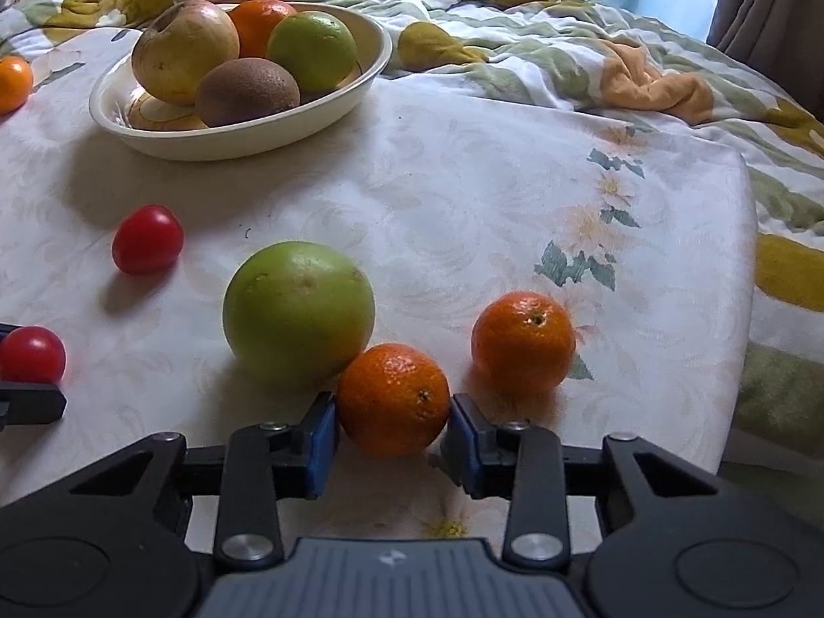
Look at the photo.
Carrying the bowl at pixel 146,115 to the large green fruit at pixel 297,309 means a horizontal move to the right in the frame.
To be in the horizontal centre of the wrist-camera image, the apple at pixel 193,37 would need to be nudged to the right.
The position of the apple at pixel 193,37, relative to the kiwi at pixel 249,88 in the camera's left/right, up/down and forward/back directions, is 4cm to the left, 4cm up and 1cm forward.
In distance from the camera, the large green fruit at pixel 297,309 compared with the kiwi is closer.
